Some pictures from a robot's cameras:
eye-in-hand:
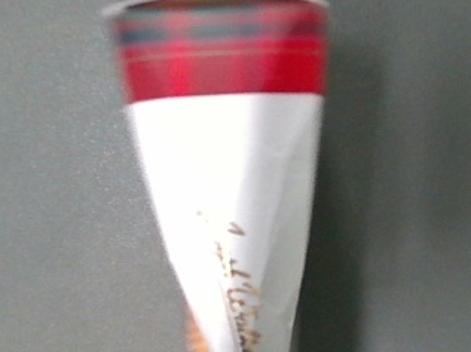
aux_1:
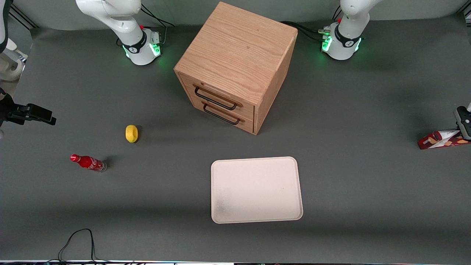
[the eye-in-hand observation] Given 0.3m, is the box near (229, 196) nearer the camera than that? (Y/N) Y
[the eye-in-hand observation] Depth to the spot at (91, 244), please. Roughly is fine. 0.23m
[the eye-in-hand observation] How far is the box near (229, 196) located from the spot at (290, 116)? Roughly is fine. 0.02m
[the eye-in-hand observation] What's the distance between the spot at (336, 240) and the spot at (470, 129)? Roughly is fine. 0.07m
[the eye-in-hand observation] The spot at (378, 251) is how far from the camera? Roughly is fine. 0.23m
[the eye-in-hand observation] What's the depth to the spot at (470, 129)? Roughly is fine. 0.22m
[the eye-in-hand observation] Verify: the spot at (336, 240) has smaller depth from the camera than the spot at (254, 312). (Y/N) N
